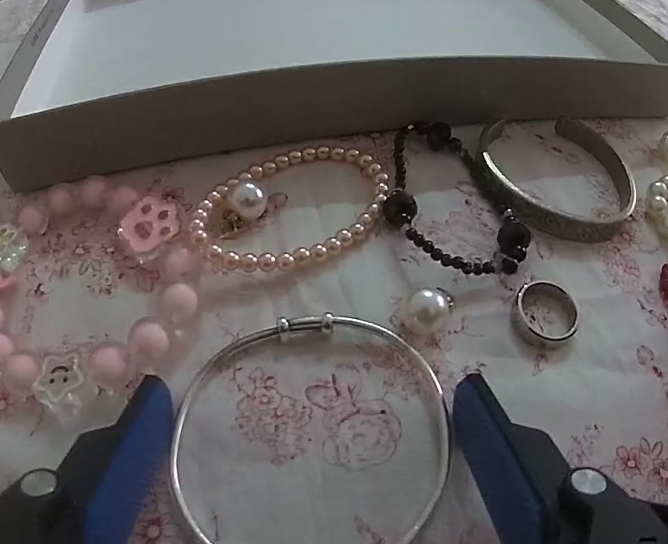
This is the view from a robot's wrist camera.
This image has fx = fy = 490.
Input: From where this photo was taken, how far away is pixel column 666, row 91?
Output: 0.194 m.
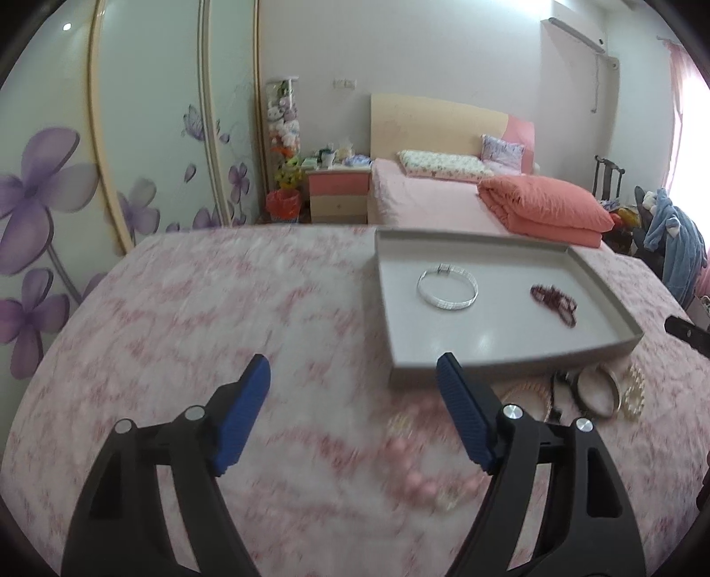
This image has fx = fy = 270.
Input: From where this photo was taken, how far away is pixel column 429, row 220?
Output: 1.170 m.
